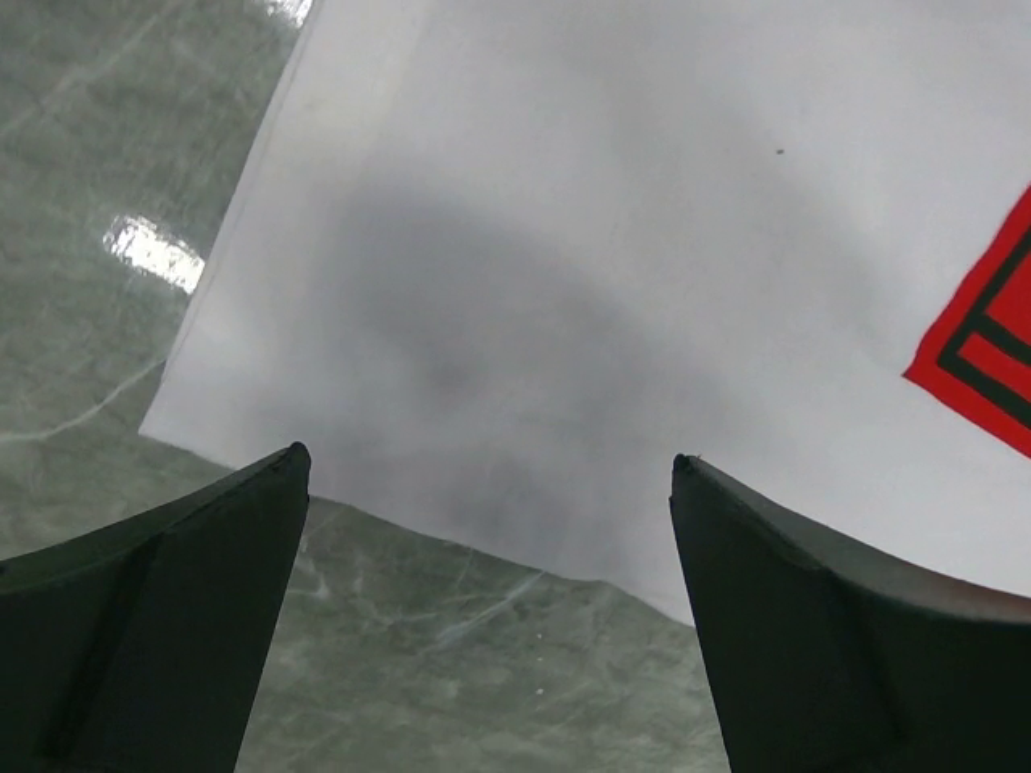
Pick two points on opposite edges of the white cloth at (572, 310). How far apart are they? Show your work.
Real span ≈ 24.6 cm
Endpoints: (190, 310), (941, 310)
Span in the image = 941 - 190 = 751 px
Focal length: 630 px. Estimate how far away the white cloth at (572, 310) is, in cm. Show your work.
Depth = focal length · real span / span in the image = 630 · 24.6 / 751 = 20.6 cm
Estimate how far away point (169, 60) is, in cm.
15.7
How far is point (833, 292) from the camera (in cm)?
21.1
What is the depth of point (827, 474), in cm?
23.5
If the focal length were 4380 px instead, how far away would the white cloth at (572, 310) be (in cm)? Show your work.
Depth = focal length · real span / span in the image = 4380 · 24.6 / 751 = 143.5 cm
